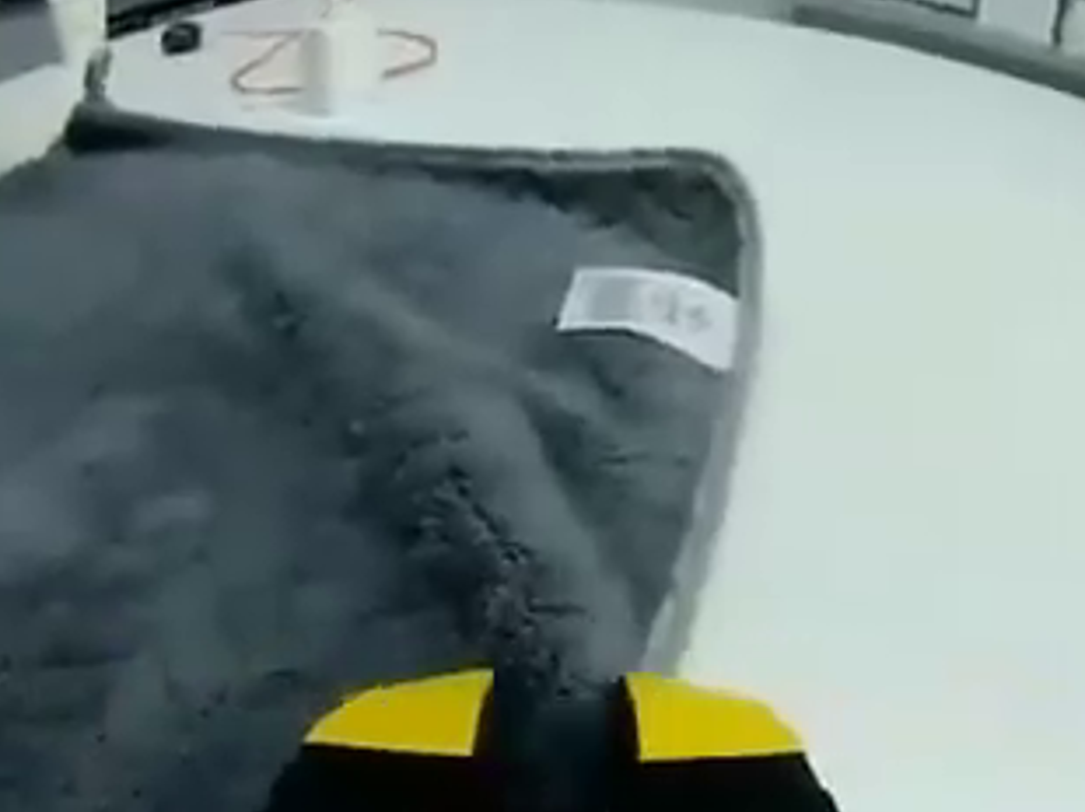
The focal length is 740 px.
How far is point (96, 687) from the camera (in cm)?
11.6
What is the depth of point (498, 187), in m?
0.261
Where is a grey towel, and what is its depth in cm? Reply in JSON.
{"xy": [218, 432], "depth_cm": 17.7}
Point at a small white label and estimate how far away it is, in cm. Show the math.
Position in the image: (677, 309)
Edges: (568, 289), (738, 333)
Size in the image = sqrt((738 - 568)^2 + (333 - 289)^2) = 176 px
True size ≈ 5.1 cm
Depth = focal length * true size / size in the image = 740 * 5.1 / 176 = 21.4 cm
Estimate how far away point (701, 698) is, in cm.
9.6
